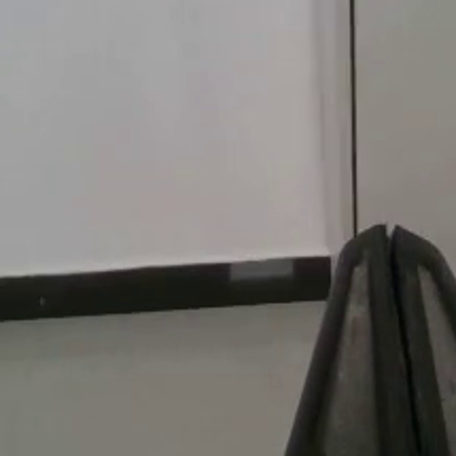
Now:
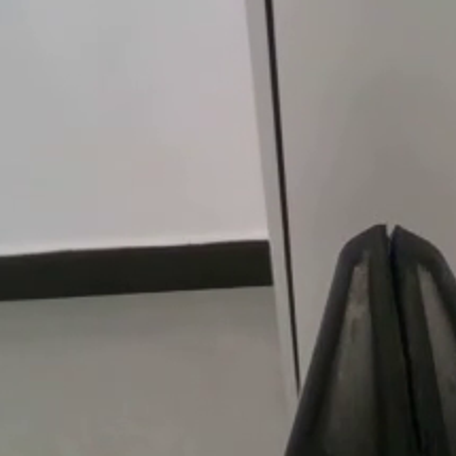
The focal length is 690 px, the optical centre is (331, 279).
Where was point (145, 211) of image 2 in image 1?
[216, 229]
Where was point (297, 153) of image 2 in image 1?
[371, 130]
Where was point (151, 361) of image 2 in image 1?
[219, 359]
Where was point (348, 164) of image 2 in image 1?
[407, 139]
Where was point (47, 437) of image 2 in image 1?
[133, 421]
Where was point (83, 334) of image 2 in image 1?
[159, 338]
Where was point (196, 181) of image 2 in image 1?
[260, 202]
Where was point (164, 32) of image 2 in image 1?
[242, 77]
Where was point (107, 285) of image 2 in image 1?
[179, 297]
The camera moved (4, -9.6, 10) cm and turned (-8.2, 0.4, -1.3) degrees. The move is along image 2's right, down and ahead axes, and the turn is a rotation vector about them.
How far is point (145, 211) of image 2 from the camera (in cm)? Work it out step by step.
Match in image 1: (216, 229)
Lens distortion: small
Without the rotation = (216, 229) rotated by (8.2, -0.4, 1.3) degrees = (211, 125)
Parallax in y = 125 − 211 = -86 px
Pixels from centre = 125 − 279 = -154 px
Depth = (focal length × move down − pixels from centre × move ahead) / parallax = (690 × (-9.6) − (-154) × 10) / (-86) = (-6624 − (-1540)) / (-86) = -5084 / (-86) = 59.1 cm
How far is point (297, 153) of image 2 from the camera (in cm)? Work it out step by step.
Match in image 1: (371, 130)
Lens distortion: small
Without the rotation = (371, 130) rotated by (8.2, -0.4, 1.3) degrees = (372, 24)
Parallax in y = 24 − 153 = -129 px
Pixels from centre = 24 − 279 = -255 px
Depth = (focal length × move down − pixels from centre × move ahead) / parallax = (690 × (-9.6) − (-255) × 10) / (-129) = (-6624 − (-2550)) / (-129) = -4074 / (-129) = 31.6 cm
